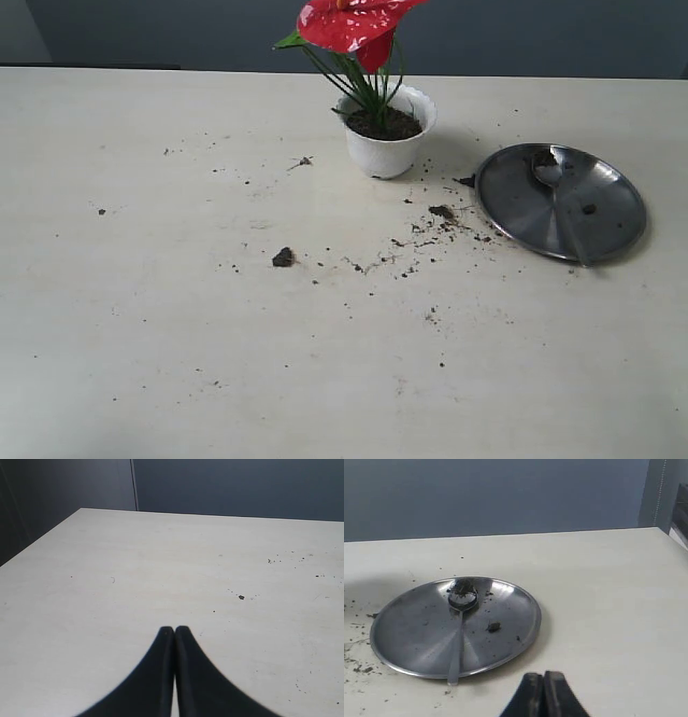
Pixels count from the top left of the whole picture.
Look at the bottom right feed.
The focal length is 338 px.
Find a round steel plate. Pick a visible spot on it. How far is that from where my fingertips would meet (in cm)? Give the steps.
Where the fingertips would meet: at (543, 696), depth ~ 12.0 cm
Round steel plate: at (506, 621), depth ~ 44.1 cm
Ahead = object depth - fingertip depth = 44.1 - 12.0 = 32.1 cm
Right of the fingertips ~ -5.0 cm
Down from the fingertips ~ -1.3 cm
Straight-line distance = sqrt(ahead**2 + right**2 + down**2) = sqrt(32.1**2 + (-5.0)**2 + (-1.3)**2) = 32.5 cm
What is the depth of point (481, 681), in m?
0.363
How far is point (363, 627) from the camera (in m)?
0.439
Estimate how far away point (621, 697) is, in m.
0.348
